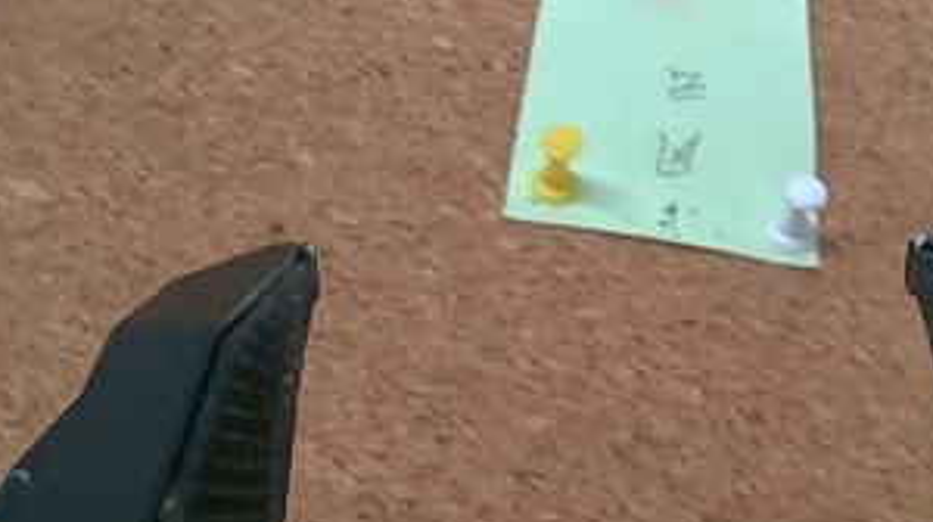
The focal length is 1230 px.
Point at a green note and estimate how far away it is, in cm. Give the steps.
Pixel: (667, 88)
Edges: (528, 68), (816, 118)
Size in the image = √((816 - 528)² + (118 - 68)²) = 292 px
Actual size ≈ 5.2 cm
Depth = focal length × actual size / size in the image = 1230 × 5.2 / 292 = 21.9 cm
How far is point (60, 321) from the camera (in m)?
0.17
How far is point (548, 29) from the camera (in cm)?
22.5
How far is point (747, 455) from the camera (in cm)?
16.9
